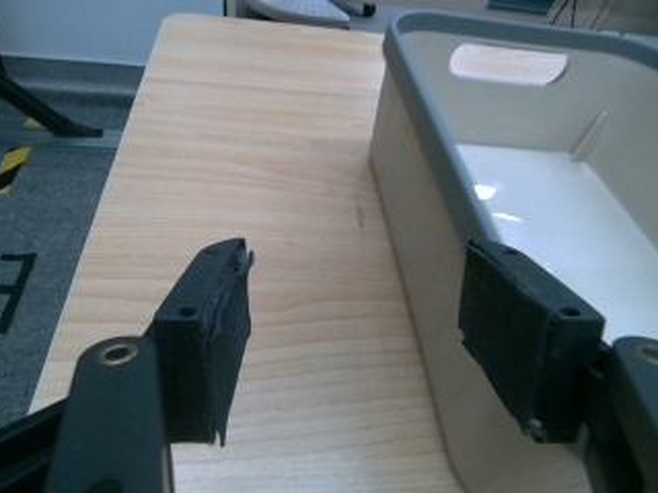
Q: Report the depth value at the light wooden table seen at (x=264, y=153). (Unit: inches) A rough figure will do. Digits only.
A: 12
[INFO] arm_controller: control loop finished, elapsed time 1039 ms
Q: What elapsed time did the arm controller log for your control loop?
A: The logged elapsed time was 1039 ms.
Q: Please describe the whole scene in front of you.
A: My open black gripper is over a light wood-grain table, with an empty-looking cream bin on the right that has a grey rim and a handle cutout. A dark grey floor is visible to the left, with a bit of yellow and black striped tape. Parts of other furniture or equipment can be seen in the background.
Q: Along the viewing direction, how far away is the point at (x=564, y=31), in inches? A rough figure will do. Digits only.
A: 12
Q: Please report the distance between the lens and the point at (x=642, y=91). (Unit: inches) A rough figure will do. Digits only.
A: 12
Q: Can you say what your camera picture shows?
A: It shows two black gripper fingers above a wooden surface, with an open pale container on the right.
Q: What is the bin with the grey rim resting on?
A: The bin is resting on the light wooden table.
